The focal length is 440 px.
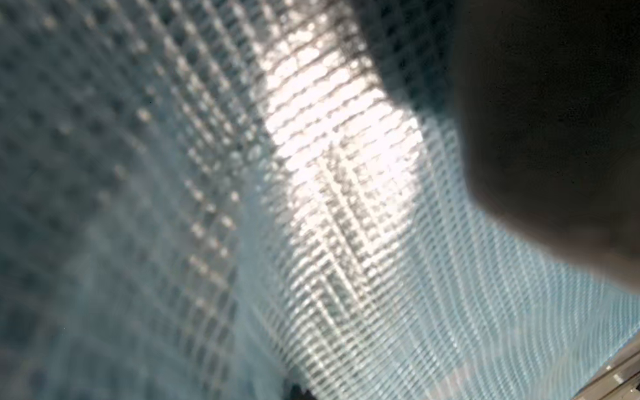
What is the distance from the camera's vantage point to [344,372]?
0.350 ft

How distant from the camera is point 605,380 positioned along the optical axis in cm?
25.9

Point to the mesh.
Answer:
(147, 200)

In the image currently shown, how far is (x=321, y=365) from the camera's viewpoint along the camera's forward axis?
0.102m

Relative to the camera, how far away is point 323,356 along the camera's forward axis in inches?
3.98

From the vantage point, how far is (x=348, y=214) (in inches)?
3.37
